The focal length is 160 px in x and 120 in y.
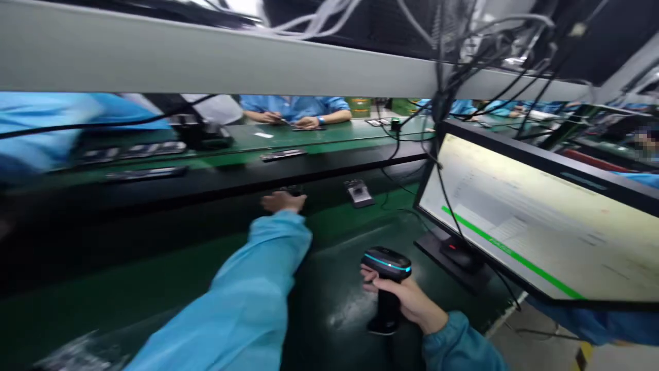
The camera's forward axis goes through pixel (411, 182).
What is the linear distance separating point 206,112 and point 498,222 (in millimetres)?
1686

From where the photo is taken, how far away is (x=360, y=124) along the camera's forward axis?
116.8 cm

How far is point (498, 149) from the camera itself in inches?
7.92

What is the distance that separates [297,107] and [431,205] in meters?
1.17

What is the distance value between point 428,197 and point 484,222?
14.0 centimetres

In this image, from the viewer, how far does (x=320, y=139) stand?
84.4 centimetres

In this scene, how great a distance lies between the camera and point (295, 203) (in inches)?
17.39

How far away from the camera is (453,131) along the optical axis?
0.23 metres

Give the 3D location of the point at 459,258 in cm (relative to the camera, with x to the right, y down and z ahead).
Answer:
(11.9, 24.9, 39.9)

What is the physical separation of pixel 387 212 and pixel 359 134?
896mm

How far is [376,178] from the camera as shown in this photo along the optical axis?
2.045 feet

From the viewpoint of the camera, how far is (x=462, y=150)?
238mm

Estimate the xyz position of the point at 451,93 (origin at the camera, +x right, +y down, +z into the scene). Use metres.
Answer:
(0.054, -0.161, 0.218)

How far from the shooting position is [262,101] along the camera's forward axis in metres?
0.94

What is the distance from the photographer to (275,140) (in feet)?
2.59

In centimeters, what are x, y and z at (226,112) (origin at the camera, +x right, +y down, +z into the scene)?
(-121.7, -62.0, 106.3)
